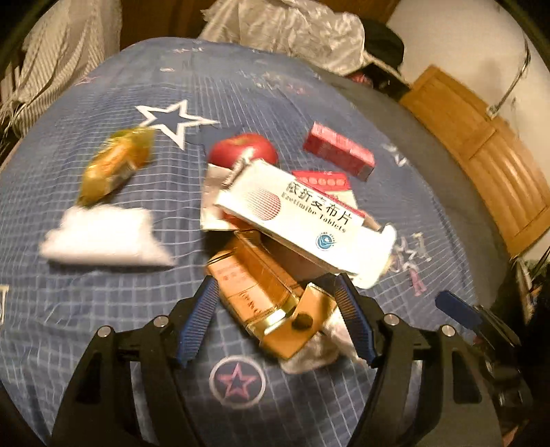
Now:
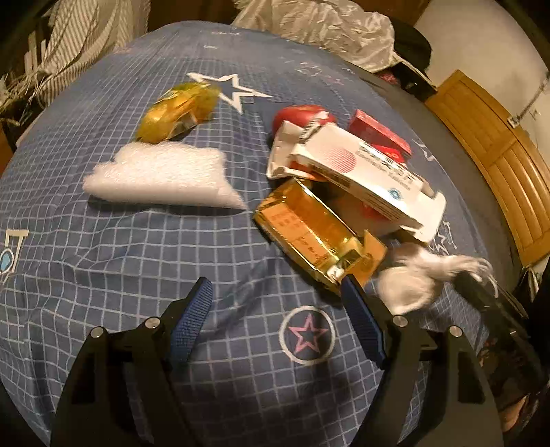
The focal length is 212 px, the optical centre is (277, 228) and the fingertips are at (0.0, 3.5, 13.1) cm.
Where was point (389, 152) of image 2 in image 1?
[334, 179]
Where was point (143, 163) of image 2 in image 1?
[83, 229]
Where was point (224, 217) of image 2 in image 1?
[155, 274]
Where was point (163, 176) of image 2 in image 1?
[99, 240]
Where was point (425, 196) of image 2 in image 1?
[369, 231]
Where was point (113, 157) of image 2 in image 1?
[59, 222]
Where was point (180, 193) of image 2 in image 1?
[113, 256]
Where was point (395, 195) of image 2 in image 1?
[325, 241]
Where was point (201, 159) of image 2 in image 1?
[128, 221]
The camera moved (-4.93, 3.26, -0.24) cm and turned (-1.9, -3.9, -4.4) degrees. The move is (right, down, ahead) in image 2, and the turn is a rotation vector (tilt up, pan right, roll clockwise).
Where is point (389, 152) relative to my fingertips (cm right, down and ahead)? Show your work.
Same point in image 1: (334, 179)
Lens distortion: too large to triangulate
Depth by eye ≈ 19.2 cm
Right of the camera ≈ 11.9 cm
Down from the camera ≈ -8.0 cm
Offset = (right, down, depth) - fingertips = (11.9, -8.0, 19.2) - (0.0, 3.5, 13.1) = (11.9, -11.5, 6.1) cm
Would closing now pinch that exact spot? no
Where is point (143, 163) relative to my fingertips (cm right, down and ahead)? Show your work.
Same point in image 1: (83, 229)
Lens distortion: too large to triangulate
Depth by eye ≈ 12.4 cm
Right of the camera ≈ -9.6 cm
Down from the camera ≈ -4.6 cm
Offset = (right, down, depth) - fingertips = (-9.6, -4.6, 12.4) - (0.0, 3.5, 13.1) = (-9.6, -8.1, -0.7) cm
Would closing now pinch that exact spot? no
